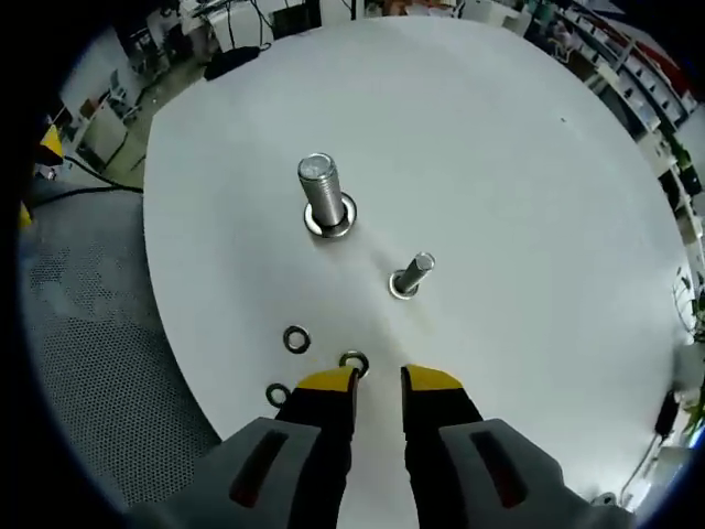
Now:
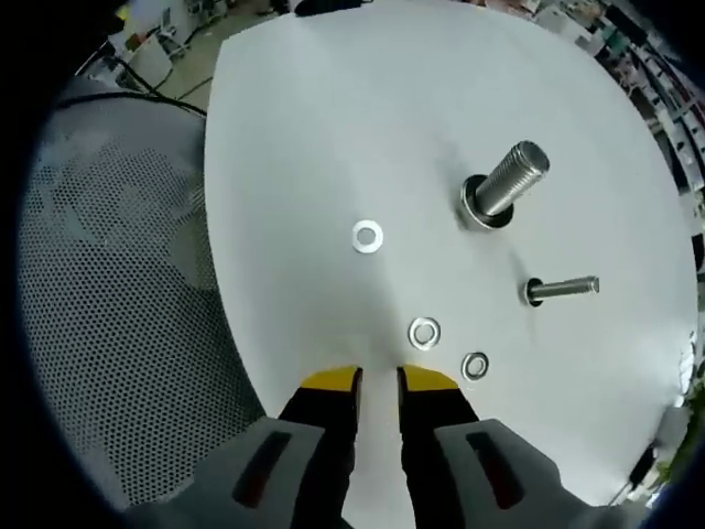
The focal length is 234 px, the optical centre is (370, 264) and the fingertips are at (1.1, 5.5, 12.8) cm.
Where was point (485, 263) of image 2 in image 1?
[345, 269]
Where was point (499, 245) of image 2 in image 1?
[358, 248]
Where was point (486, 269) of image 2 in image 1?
[345, 273]
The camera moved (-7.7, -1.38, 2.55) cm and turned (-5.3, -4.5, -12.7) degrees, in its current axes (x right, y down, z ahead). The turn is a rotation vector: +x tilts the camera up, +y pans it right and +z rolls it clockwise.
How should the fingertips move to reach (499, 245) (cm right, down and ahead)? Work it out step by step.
In image 1: (358, 248)
Lens distortion: too large to triangulate
Depth by eye ≈ 13.9 cm
Right of the camera ≈ 8.6 cm
Down from the camera ≈ -1.3 cm
From the fingertips = (right, down, depth) - fingertips = (8.6, -1.3, 13.9) - (1.1, 5.5, 12.8) = (7.5, -6.8, 1.1) cm
If I closed now, would that point be between the fingertips? no
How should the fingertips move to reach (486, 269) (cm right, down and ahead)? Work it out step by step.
In image 1: (345, 273)
Lens distortion: too large to triangulate
Depth by eye ≈ 13.6 cm
Right of the camera ≈ 7.3 cm
Down from the camera ≈ 0.3 cm
From the fingertips = (right, down, depth) - fingertips = (7.3, 0.3, 13.6) - (1.1, 5.5, 12.8) = (6.2, -5.2, 0.8) cm
If I closed now, would that point be between the fingertips? no
